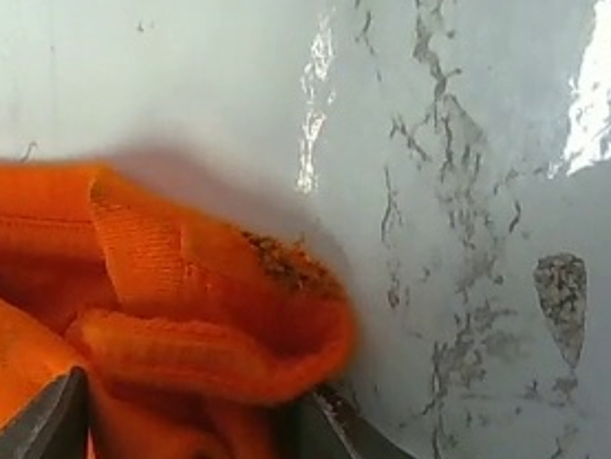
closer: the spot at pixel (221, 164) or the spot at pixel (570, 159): The spot at pixel (570, 159)
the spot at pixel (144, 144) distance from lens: 164 millimetres
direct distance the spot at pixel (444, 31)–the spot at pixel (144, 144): 67 millimetres
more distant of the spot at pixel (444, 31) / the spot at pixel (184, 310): The spot at pixel (184, 310)
